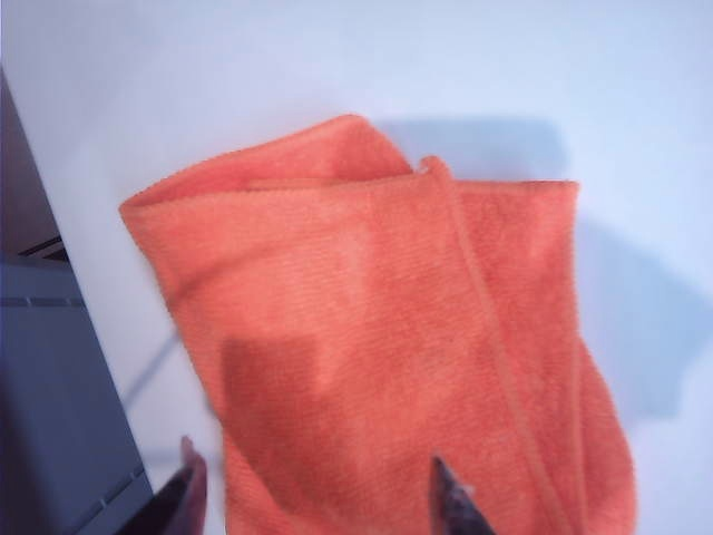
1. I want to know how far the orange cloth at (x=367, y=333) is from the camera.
About 17.4 cm.
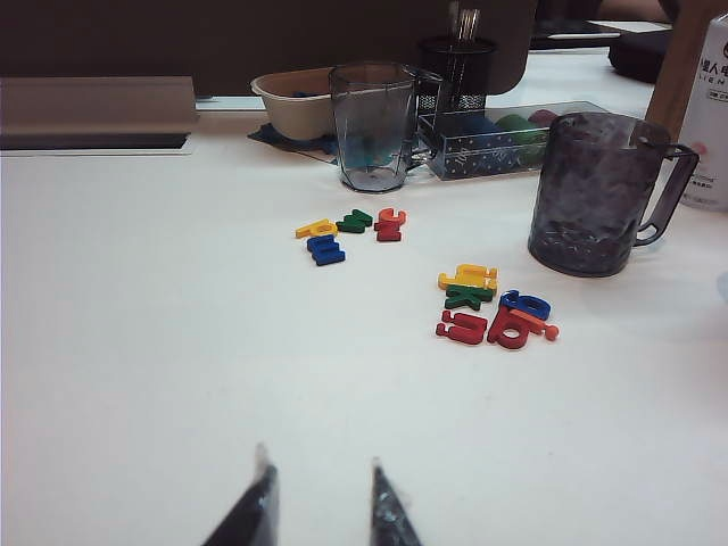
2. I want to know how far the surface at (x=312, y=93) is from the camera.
About 61.9 cm.
